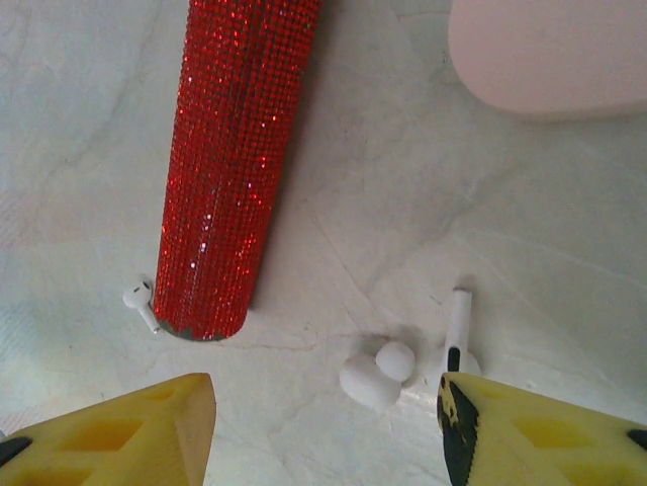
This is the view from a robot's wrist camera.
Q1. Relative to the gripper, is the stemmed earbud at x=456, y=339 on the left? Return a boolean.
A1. False

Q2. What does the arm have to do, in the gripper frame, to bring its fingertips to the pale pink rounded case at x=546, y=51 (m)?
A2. Right by 0.042m, up by 0.072m, forward by 0.017m.

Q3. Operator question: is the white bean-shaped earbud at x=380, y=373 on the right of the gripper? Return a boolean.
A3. True

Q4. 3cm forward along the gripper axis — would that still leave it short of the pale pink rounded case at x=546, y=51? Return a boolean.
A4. False

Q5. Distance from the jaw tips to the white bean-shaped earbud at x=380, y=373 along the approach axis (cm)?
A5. About 2.9cm.

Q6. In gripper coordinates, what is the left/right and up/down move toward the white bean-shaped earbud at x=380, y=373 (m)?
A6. Right by 0.018m, down by 0.022m.

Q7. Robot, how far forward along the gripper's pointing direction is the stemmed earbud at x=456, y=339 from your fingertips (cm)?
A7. About 2.4cm.

